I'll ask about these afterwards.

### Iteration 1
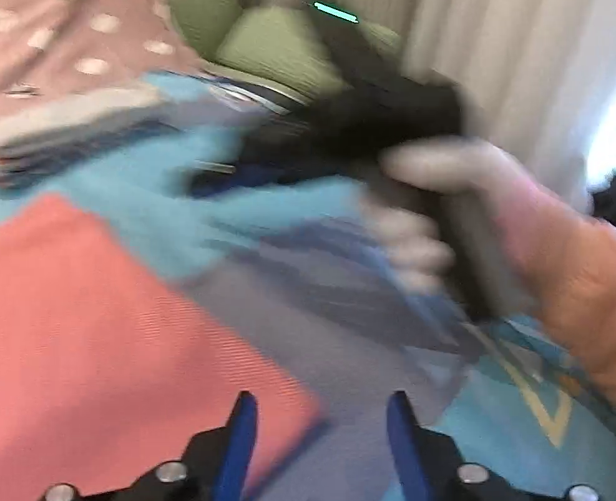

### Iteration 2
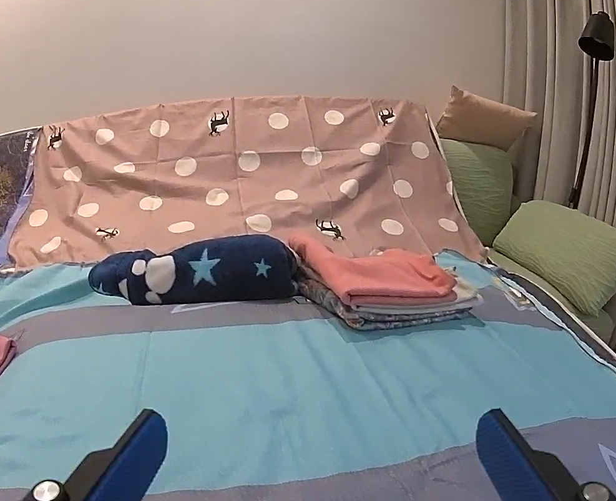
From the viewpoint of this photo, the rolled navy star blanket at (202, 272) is 58.4 centimetres away.
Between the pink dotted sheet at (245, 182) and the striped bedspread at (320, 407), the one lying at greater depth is the pink dotted sheet.
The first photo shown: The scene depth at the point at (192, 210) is 29.6 centimetres.
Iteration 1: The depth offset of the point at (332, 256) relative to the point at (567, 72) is -54.1 centimetres.
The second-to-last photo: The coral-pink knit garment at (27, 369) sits 16.0 centimetres from the camera.
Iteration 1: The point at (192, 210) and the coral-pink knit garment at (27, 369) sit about 17.5 centimetres from each other.
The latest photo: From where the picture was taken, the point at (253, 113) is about 127.5 centimetres away.
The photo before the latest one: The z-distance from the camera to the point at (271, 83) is 103.1 centimetres.
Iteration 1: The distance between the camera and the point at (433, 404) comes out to 19.0 centimetres.
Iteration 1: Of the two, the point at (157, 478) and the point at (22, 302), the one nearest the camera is the point at (157, 478).
